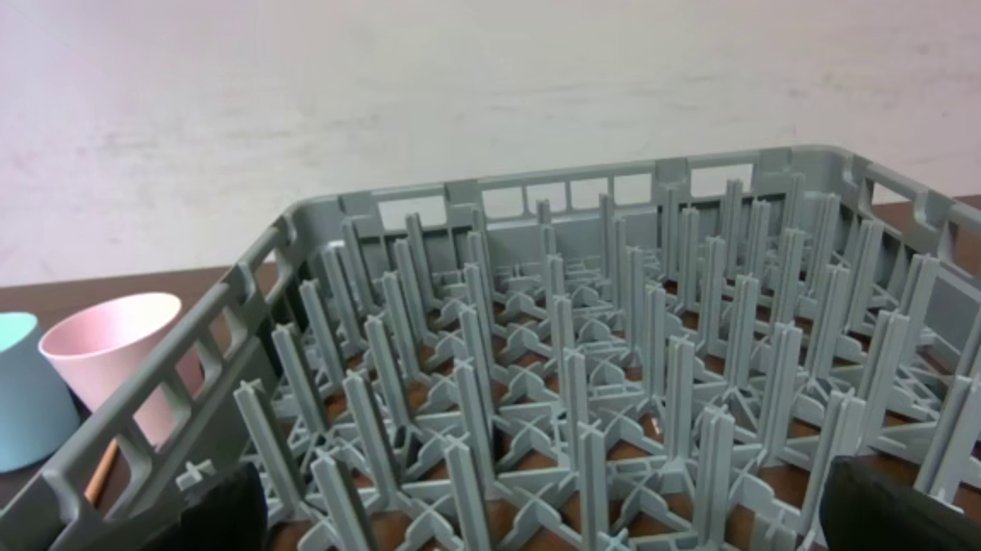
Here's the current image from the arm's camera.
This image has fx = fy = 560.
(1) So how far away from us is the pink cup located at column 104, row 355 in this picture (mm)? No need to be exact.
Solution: 315 millimetres.
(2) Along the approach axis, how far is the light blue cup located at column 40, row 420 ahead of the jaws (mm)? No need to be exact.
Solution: 215 millimetres.
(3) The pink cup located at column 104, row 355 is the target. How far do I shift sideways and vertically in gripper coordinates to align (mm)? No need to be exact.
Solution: 251 millimetres left; 86 millimetres down.
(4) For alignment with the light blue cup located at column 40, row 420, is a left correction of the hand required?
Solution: Yep.
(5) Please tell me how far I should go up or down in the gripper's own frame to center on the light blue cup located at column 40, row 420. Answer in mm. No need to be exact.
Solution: 143 millimetres down.
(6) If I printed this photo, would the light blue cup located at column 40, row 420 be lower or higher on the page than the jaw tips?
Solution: Higher.
